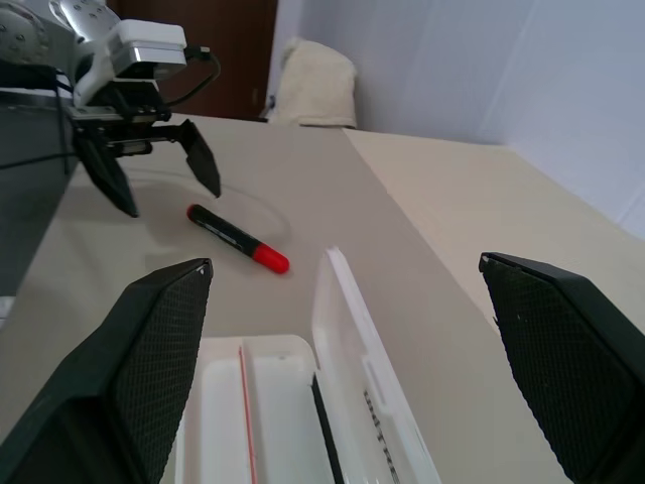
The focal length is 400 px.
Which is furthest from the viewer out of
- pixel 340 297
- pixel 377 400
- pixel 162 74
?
pixel 162 74

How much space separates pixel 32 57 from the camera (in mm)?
309

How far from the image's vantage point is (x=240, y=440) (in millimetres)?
239

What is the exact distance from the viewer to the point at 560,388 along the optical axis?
0.232ft

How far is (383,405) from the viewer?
0.172 meters

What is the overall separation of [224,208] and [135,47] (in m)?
0.207

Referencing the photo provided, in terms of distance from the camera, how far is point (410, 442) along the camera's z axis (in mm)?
158

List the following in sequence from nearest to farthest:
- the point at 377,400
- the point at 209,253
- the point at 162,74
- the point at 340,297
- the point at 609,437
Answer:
the point at 609,437
the point at 377,400
the point at 340,297
the point at 162,74
the point at 209,253

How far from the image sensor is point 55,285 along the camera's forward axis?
0.305 m

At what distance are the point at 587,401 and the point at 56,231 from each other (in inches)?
16.02

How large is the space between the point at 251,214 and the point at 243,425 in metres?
0.244

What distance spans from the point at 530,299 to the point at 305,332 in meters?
0.246

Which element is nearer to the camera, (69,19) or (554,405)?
(554,405)

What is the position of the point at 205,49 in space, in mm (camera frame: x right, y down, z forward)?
(-88, -150, 304)

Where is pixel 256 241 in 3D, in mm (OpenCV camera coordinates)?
(-59, -1, 381)

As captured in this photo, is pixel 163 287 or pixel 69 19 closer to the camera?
pixel 163 287

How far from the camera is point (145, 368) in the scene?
64 millimetres

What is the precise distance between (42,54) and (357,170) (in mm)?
406

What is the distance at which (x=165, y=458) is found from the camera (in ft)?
0.230

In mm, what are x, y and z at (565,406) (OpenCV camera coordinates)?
(44, 29, 69)

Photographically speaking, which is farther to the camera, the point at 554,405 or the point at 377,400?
the point at 377,400

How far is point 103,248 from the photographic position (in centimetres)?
34.9

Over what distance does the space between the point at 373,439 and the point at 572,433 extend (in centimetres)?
14.0
